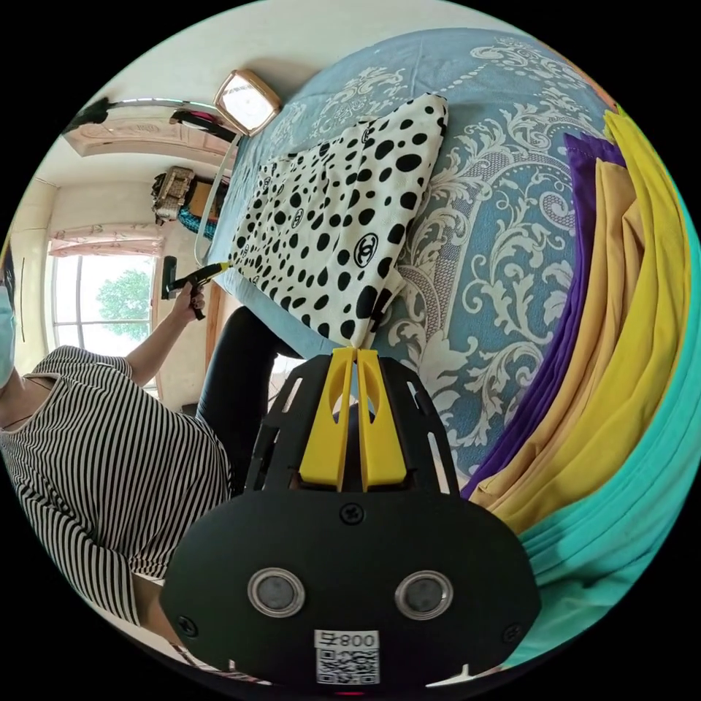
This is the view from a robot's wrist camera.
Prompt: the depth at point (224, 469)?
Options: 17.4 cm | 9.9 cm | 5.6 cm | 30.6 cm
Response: 30.6 cm

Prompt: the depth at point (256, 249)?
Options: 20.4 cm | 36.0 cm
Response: 36.0 cm

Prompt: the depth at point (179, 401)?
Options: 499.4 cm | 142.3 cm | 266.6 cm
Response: 266.6 cm

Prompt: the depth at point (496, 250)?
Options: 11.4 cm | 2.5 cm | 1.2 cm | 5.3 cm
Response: 11.4 cm

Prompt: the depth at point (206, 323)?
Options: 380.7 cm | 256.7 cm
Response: 256.7 cm

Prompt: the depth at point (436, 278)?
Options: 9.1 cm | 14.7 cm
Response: 14.7 cm

